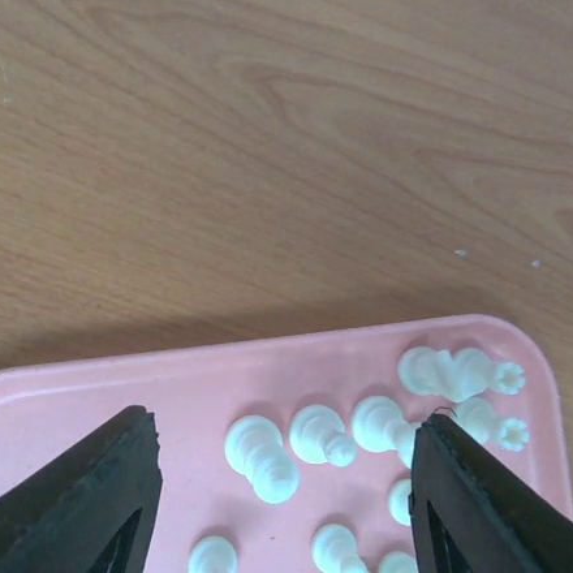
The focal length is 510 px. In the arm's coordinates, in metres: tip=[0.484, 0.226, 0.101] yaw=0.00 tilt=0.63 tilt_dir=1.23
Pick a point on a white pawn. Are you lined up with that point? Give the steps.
White pawn: pixel (254, 452)
Going straight down, the gripper lands at: (234, 390)
Offset right in the picture ≈ 0.007 m
Offset up in the picture ≈ -0.021 m
Picture right, in the arm's axes = (cos(yaw), sin(yaw)) = (cos(0.00), sin(0.00)) = (1.000, 0.000)
Picture up, in the arm's axes = (-sin(yaw), cos(yaw)) = (0.000, 1.000)
Move = offset right * picture right + offset up * picture up = 0.007 * (1.000, 0.000) + (-0.021) * (0.000, 1.000) = (0.007, -0.021) m
New position = tip + move = (0.484, 0.226) + (0.007, -0.021) = (0.491, 0.205) m
Distance to move = sqrt(0.007^2 + (-0.021)^2) = 0.022 m
Lined up (within 0.02 m)? 0.022 >= 0.02, so no
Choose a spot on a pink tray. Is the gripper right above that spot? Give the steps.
Pink tray: pixel (17, 417)
Going straight down, the gripper lands at: (234, 390)
Offset right in the picture ≈ -0.068 m
Offset up in the picture ≈ -0.008 m
Picture right, in the arm's axes = (cos(yaw), sin(yaw)) = (cos(0.00), sin(0.00)) = (1.000, 0.000)
Picture up, in the arm's axes = (-sin(yaw), cos(yaw)) = (0.000, 1.000)
Move = offset right * picture right + offset up * picture up = -0.068 * (1.000, 0.000) + (-0.008) * (0.000, 1.000) = (-0.068, -0.008) m
New position = tip + move = (0.484, 0.226) + (-0.068, -0.008) = (0.416, 0.218) m
Distance to move = sqrt((-0.068)^2 + (-0.008)^2) = 0.068 m
Lined up (within 0.02 m)? 0.068 >= 0.02, so no
